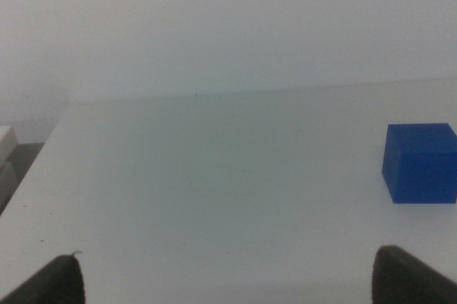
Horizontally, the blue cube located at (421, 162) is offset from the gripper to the right.
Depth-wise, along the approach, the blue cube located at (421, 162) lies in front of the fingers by two hundred fifty-seven millimetres.
